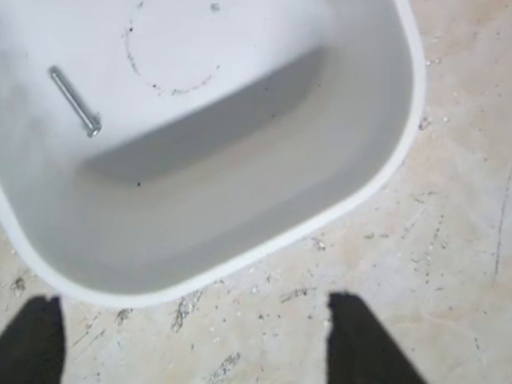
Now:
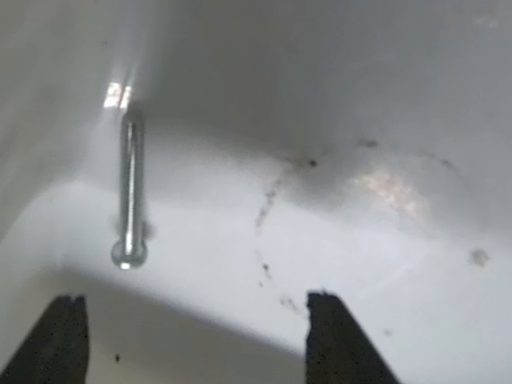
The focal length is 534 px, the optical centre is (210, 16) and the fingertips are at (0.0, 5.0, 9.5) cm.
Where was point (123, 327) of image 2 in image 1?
[123, 167]
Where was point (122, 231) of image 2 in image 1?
[85, 125]
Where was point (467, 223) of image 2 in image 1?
out of view
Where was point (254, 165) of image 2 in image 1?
[112, 49]
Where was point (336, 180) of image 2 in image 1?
[144, 27]
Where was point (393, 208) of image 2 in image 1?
[171, 18]
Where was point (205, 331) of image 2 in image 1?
[155, 135]
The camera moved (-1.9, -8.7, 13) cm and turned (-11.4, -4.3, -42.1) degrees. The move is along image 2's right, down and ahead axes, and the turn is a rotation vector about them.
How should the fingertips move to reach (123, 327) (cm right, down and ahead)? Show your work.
In image 1: (123, 167)
Lens distortion: small
Corrected for the turn = (123, 167) rotated by (11.4, 4.3, 42.1) degrees = (123, -14)
Disparity in y = -14 - 327 = -341 px
Pixels from centre = -14 - 16 = -30 px
Depth = (focal length * move down - pixels from centre * move ahead) / disparity = (534 * (-8.7) - (-30) * 13) / (-341) = (-4645.8 - (-390)) / (-341) = -4255.8 / (-341) = 12.5 cm
Right of the camera ~ -2.0 cm
Down from the camera ~ 6.8 cm
From the fingertips = (right, down, depth) - fingertips = (-2.0, 6.8, 12.5) - (0.0, 5.0, 9.5) = (-2.0, 1.8, 3.0) cm
Would the fingertips close on that exact spot? no
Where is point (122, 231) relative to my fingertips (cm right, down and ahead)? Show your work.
In image 1: (85, 125)
Lens distortion: small
Corrected for the turn = (85, 125) rotated by (11.4, 4.3, 42.1) degrees = (121, -70)
Disparity in y = -70 - 231 = -301 px
Pixels from centre = -70 - 16 = -86 px
Depth = (focal length * move down - pixels from centre * move ahead) / disparity = (534 * (-8.7) - (-86) * 13) / (-301) = (-4645.8 - (-1118)) / (-301) = -3527.8 / (-301) = 11.7 cm
Right of the camera ~ -1.9 cm
Down from the camera ~ 4.4 cm
From the fingertips = (right, down, depth) - fingertips = (-1.9, 4.4, 11.7) - (0.0, 5.0, 9.5) = (-1.9, -0.6, 2.2) cm
Would the fingertips close on that exact spot? no
